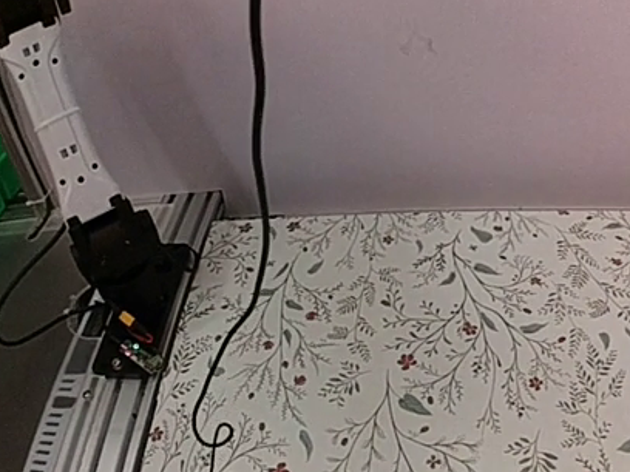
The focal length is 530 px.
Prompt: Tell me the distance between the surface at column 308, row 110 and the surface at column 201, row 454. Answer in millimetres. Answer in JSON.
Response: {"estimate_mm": 431}

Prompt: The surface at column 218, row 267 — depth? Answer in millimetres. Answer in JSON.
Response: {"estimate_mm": 633}

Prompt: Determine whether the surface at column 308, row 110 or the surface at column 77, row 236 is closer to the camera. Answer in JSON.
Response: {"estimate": "surface at column 77, row 236"}

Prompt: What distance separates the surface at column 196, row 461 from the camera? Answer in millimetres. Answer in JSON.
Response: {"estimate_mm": 438}

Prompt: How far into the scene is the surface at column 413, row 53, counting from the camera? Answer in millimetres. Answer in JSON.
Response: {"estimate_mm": 599}

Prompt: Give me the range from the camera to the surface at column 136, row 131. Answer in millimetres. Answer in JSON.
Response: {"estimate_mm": 710}

